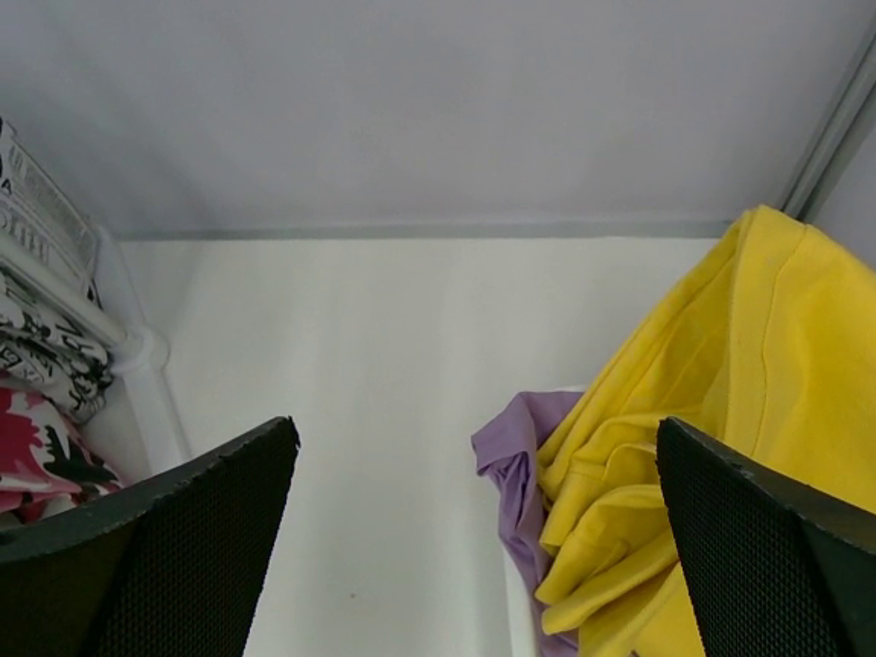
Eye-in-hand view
which direction does the yellow trousers near [762, 371] need to be dragged to reach the lilac trousers near [518, 439], right or left?
Answer: left
Moving 4cm along the pointing direction, do the gripper's fingertips overshoot the yellow trousers near [762, 371]?
Answer: no
